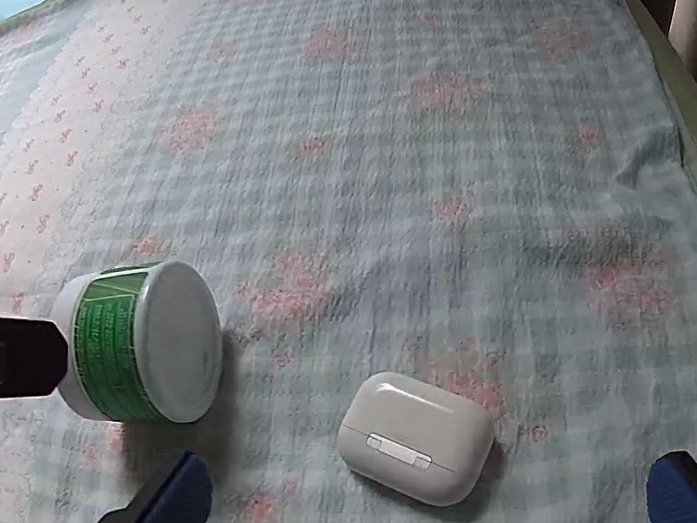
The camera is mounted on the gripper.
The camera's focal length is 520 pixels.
> What's the minimum gripper opening that fits around the white earbud case?
56 millimetres
> Find the distance between the white earbud case and the camera.
191 millimetres
